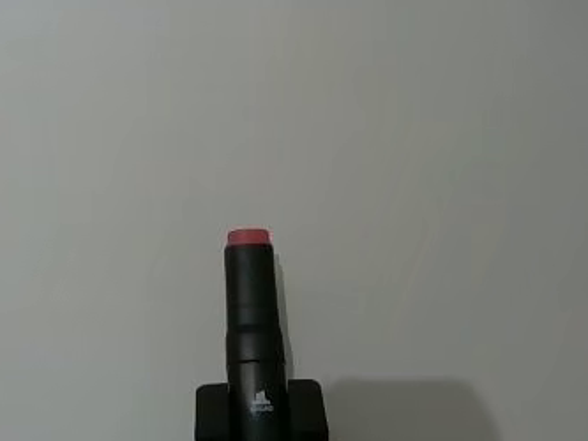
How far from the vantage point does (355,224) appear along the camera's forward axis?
0.226 m

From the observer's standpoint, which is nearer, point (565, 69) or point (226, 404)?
point (226, 404)

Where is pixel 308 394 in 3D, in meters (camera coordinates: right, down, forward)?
(0.003, 0.040, 0.160)

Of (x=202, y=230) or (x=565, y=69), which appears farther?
(x=565, y=69)

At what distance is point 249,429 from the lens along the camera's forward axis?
155mm

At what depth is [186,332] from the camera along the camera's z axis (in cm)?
20.9

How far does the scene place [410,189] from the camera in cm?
23.1

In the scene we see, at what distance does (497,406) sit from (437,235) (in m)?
0.054

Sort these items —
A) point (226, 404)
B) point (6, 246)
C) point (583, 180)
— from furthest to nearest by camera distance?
1. point (583, 180)
2. point (6, 246)
3. point (226, 404)

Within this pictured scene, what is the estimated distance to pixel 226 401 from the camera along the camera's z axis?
158 millimetres

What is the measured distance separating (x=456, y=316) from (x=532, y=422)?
36 mm

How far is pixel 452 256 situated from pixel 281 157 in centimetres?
6.4

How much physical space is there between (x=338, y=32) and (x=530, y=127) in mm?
75

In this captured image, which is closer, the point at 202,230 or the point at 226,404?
the point at 226,404

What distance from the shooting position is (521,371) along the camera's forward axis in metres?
0.211

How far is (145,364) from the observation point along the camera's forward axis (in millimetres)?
205

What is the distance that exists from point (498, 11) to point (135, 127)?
5.47 inches

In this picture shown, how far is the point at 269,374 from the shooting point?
160 millimetres

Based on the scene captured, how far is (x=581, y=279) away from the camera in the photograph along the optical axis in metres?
0.224

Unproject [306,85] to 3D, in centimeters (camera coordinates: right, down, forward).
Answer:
(0.4, -4.7, 24.4)

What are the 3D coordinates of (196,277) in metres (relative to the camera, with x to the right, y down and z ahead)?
(-0.030, 0.018, 0.215)

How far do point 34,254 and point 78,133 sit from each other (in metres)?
0.045

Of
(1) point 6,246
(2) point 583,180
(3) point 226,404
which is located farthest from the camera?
(2) point 583,180
